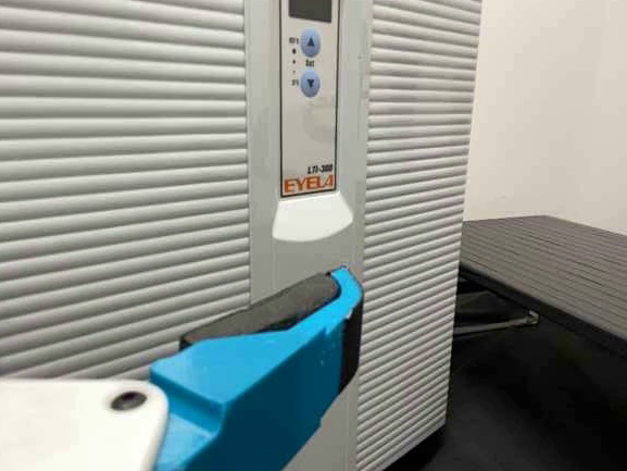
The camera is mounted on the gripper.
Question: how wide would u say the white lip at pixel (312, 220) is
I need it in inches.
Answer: 0.9 inches

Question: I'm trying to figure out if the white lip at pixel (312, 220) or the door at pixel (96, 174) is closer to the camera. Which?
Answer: the door

